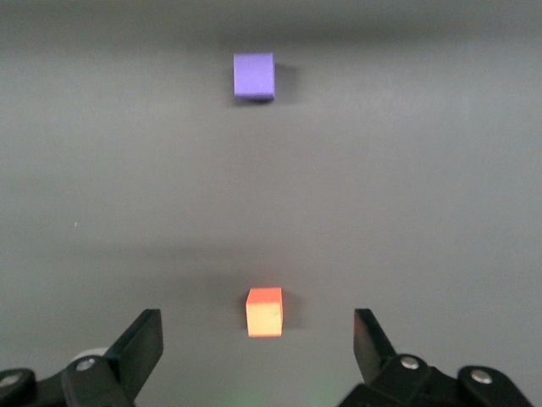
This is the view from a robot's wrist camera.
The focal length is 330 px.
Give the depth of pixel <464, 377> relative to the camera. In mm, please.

Roughly 96 mm from the viewpoint.

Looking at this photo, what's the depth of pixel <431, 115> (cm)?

About 56.2 cm.

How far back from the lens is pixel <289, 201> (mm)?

Looks like 604 mm.

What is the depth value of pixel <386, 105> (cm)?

Somewhere near 56.5 cm.

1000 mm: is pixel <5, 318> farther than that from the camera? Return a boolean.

false

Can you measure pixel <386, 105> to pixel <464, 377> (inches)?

21.1 in

